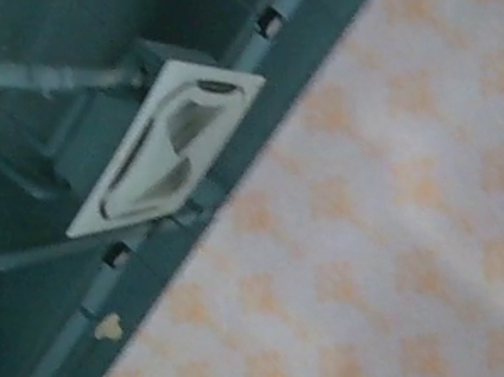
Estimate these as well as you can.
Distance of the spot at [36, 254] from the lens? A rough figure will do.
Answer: 3.3m.
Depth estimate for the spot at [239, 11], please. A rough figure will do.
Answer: 3.5m.
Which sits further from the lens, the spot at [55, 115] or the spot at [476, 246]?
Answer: The spot at [55, 115].
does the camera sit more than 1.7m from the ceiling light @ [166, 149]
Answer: Yes.
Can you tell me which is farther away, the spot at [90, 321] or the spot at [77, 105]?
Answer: The spot at [90, 321].
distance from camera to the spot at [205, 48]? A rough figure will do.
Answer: 3.6m.
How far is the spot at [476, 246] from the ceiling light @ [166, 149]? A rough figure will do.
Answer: 2.7m.
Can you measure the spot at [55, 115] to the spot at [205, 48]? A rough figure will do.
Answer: 0.9m.
